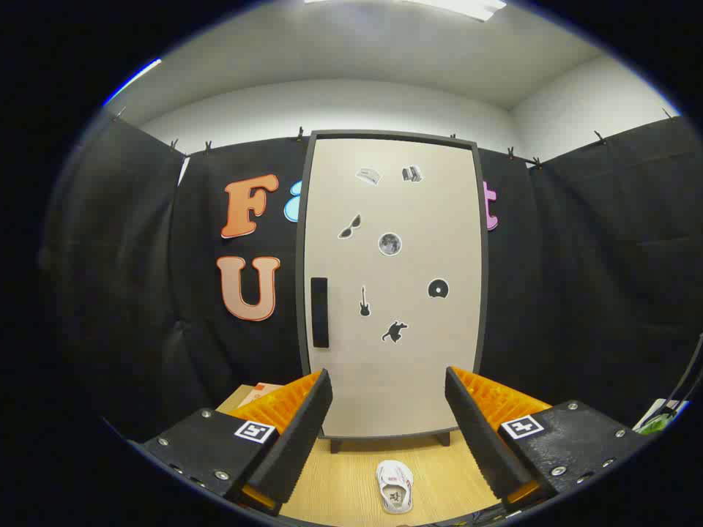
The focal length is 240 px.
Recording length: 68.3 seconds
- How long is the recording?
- The recording is 68.3 seconds long.
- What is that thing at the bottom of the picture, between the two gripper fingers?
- It is a white shoe.
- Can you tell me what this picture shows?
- A wide-angle view from between two black and orange gripper fingers shows a pale cabinet with a dark frame and black-and-white stickers, standing on a wooden surface with a white shoe in front and black cloth hung behind.
- What is the depth value of the shoe cabinet seen at 393,285 in m?
- 0.461 m
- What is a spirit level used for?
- It is used to check whether a surface is perfectly horizontal or vertical.
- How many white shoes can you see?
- There is one white shoe.
